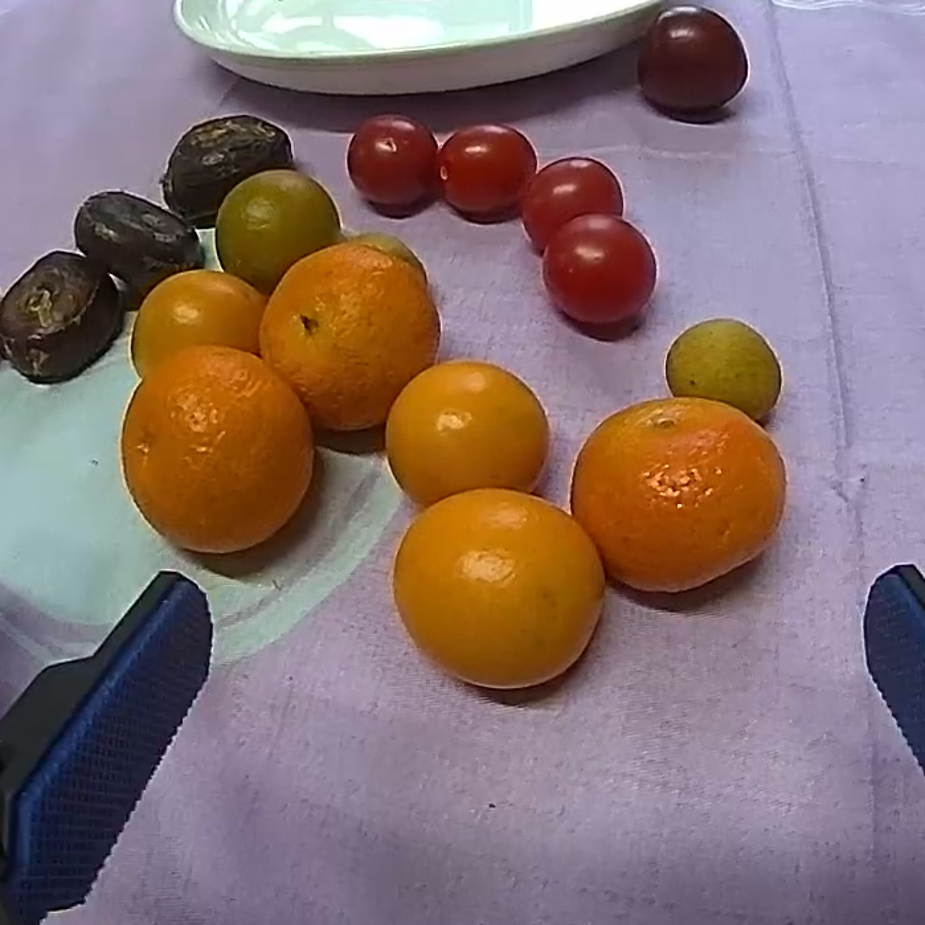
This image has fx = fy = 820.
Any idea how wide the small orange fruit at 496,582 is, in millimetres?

39

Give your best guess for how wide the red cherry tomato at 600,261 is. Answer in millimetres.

29

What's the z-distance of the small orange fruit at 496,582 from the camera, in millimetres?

137

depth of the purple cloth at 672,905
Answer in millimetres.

119

